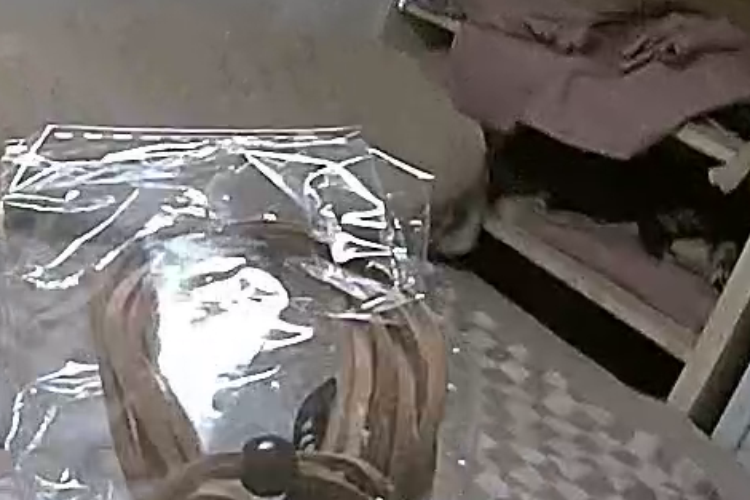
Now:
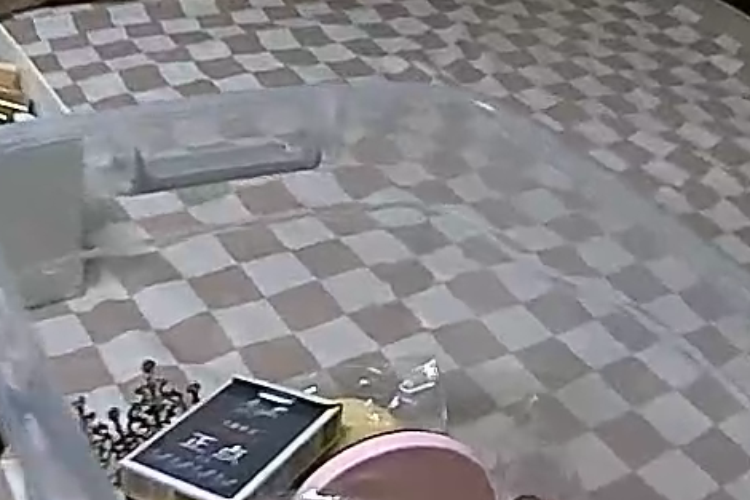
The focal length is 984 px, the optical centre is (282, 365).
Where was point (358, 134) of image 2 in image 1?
hidden
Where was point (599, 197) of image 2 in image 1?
out of view
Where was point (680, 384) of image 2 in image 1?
out of view
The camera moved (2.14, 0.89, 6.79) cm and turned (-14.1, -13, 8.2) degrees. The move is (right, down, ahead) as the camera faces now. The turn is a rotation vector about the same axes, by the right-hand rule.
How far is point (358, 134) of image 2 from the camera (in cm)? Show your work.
Match in image 1: hidden, so can't triangulate
Depth ~ 43.2 cm
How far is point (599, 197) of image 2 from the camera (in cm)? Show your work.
Match in image 1: out of view, so can't triangulate
Depth ~ 38.4 cm
